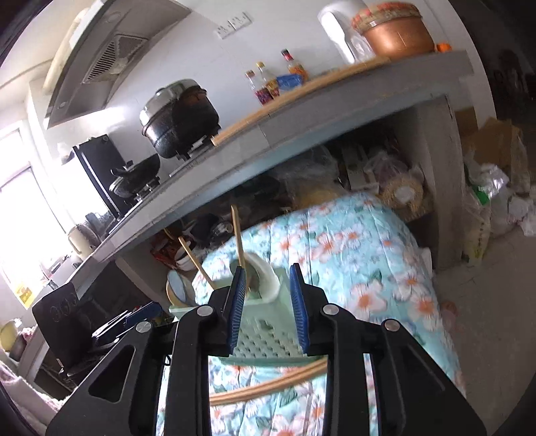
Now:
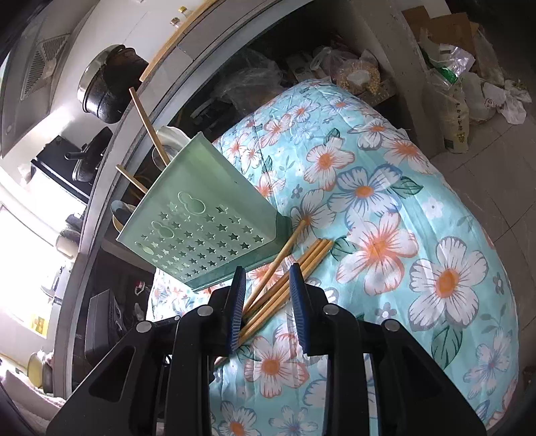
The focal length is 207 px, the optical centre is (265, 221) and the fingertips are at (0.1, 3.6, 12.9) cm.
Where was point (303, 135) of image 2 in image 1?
[351, 266]
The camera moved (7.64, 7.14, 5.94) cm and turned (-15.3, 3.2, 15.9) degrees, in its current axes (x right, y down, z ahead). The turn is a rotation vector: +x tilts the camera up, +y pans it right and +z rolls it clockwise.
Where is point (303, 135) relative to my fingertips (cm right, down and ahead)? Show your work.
Same point in image 1: (351, 266)
Lens distortion: too large to triangulate
Depth by eye ≈ 27.5 cm
Right of the camera ≈ 5.4 cm
Down from the camera ≈ -12.3 cm
From the fingertips = (right, down, depth) - fingertips = (5.4, -12.3, 27.5) - (0.1, 3.6, 12.9) = (5.3, -15.9, 14.6) cm
Between the fingers? no
